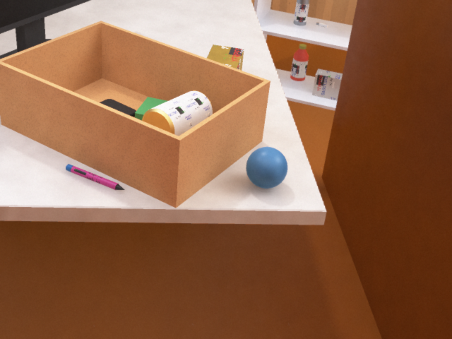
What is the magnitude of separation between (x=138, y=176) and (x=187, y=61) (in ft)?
0.92

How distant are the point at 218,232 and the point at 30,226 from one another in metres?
0.55

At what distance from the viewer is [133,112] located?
1.22 meters

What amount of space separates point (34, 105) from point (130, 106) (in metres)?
0.21

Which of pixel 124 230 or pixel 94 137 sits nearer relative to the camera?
pixel 94 137

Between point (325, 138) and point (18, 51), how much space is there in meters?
1.43

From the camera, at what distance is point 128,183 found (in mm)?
1049

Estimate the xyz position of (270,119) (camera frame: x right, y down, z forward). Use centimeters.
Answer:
(8.5, -9.6, 127.4)

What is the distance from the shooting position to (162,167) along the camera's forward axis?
0.99 meters

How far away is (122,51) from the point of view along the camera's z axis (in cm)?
128.6

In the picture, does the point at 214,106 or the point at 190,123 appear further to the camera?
the point at 214,106

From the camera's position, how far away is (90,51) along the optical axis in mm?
1289

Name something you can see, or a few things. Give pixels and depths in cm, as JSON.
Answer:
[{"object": "ball", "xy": [266, 167], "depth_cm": 103.5}]

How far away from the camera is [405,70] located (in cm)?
158.3

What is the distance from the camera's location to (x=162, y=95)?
127.8 centimetres

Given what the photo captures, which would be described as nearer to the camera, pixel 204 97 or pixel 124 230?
pixel 204 97

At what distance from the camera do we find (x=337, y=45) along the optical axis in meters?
2.58

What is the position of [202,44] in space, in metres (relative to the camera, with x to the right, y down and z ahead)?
(-0.055, -0.290, 1.546)
